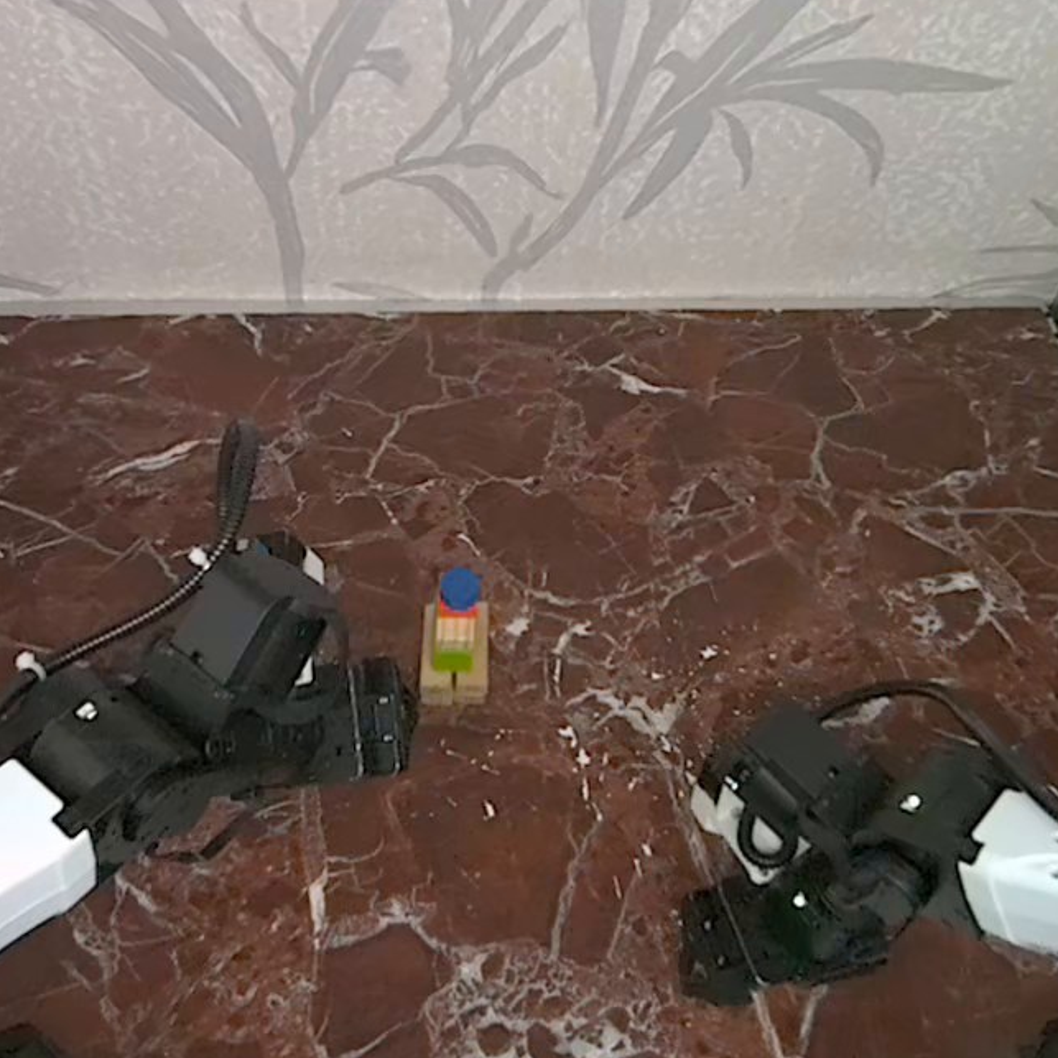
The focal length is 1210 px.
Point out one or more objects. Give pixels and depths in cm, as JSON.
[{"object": "wide striped wood block", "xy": [456, 632], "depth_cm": 92.2}]
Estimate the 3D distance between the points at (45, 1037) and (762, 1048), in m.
0.46
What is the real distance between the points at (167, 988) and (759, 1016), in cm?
40.2
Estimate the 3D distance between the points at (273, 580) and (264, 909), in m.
0.38
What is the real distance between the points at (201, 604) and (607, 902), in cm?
44.5
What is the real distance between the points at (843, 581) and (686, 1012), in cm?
38.6
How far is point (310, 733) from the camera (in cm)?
67.5
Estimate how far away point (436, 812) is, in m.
0.91
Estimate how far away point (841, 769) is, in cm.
67.6
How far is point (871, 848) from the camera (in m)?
0.62
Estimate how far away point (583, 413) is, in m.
1.16
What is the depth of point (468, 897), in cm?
86.8
